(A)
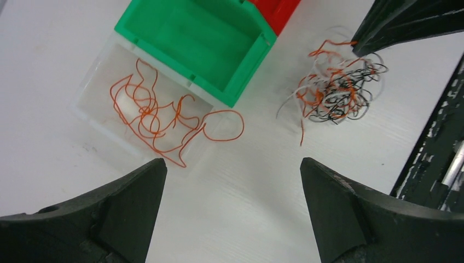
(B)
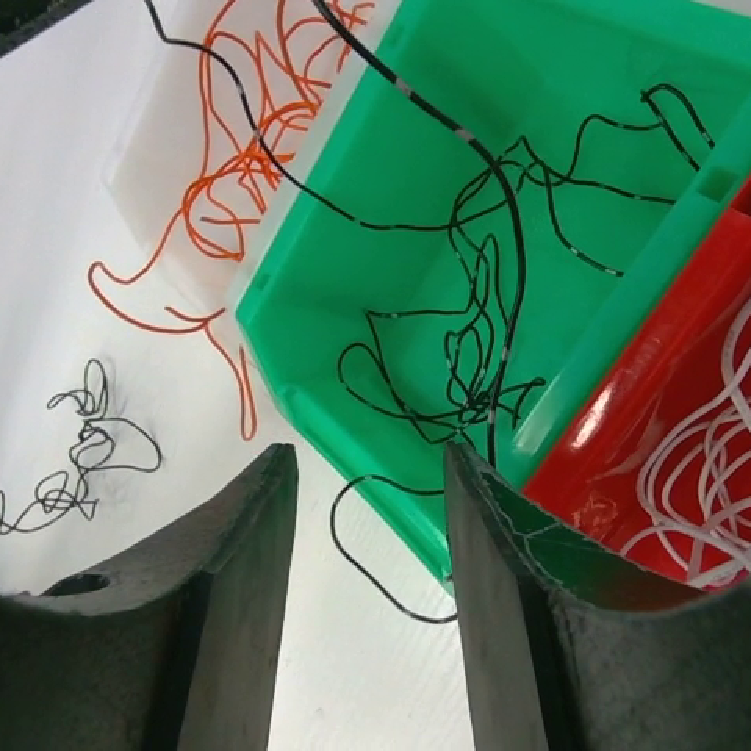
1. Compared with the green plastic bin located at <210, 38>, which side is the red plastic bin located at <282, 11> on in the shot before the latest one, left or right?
right
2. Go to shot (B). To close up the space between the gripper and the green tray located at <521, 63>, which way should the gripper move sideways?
right
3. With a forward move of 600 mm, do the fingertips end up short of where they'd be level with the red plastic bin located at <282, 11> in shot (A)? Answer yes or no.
No.
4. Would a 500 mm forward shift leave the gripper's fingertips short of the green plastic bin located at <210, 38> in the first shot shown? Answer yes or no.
No.
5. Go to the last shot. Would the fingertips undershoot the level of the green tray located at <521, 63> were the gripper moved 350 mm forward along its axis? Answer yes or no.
No.
